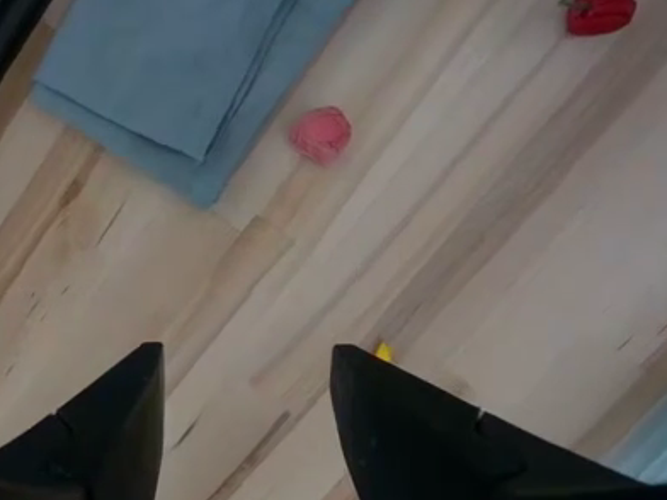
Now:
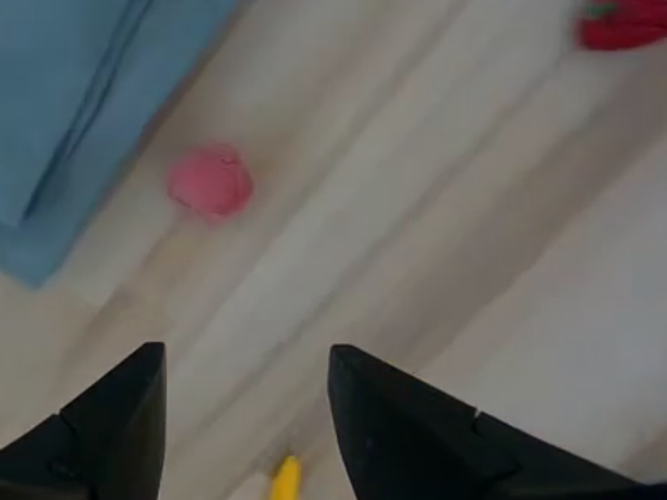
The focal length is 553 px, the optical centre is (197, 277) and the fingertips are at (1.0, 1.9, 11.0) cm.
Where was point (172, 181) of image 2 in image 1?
[296, 135]
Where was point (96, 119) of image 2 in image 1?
[247, 95]
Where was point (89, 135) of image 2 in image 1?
[243, 105]
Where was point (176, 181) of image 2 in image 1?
[299, 133]
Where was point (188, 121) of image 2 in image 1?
[305, 97]
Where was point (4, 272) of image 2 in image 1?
[185, 201]
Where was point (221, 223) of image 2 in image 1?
[326, 167]
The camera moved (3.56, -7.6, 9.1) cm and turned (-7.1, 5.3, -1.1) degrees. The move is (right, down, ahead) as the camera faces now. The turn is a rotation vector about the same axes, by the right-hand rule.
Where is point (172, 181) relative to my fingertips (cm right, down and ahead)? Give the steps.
Same point in image 1: (296, 135)
Lens distortion: small
Corrected for the turn = (296, 135) rotated by (7.1, -5.3, 1.1) degrees = (250, 63)
Parallax in y = 63 - 181 = -118 px
Pixels from centre = 63 - 277 = -214 px
Depth = (focal length * move down - pixels from centre * move ahead) / parallax = (553 * (-7.6) - (-214) * 9.1) / (-118) = (-4202.8 - (-1947.4)) / (-118) = -2255.4 / (-118) = 19.1 cm
Right of the camera = (x - centre x) * depth / focal length = (172 - 197) * 19.1 / 553 = -0.9 cm
Down from the camera = (y - centre y) * depth / focal length = (181 - 277) * 19.1 / 553 = -3.3 cm
Offset = (right, down, depth) - fingertips = (-0.9, -3.3, 19.1) - (1.0, 1.9, 11.0) = (-1.9, -5.2, 8.1) cm
Is that point where the fingertips would close? no
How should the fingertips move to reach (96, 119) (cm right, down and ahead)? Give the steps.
Same point in image 1: (247, 95)
Lens distortion: small
Corrected for the turn = (247, 95) rotated by (7.1, -5.3, 1.1) degrees = (201, 17)
Parallax in x = 201 - 96 = 105 px
Pixels from centre = 201 - 197 = 4 px
Depth = (focal length * move right - pixels from centre * move ahead) / parallax = (553 * 3.56 - 4 * 9.1) / 105 = (1968.68 - 36.4) / 105 = 1932.28 / 105 = 18.4 cm
Right of the camera = (x - centre x) * depth / focal length = (96 - 197) * 18.4 / 553 = -3.4 cm
Down from the camera = (y - centre y) * depth / focal length = (119 - 277) * 18.4 / 553 = -5.3 cm
Offset = (right, down, depth) - fingertips = (-3.4, -5.3, 18.4) - (1.0, 1.9, 11.0) = (-4.4, -7.2, 7.4) cm
Is that point where the fingertips would close? no
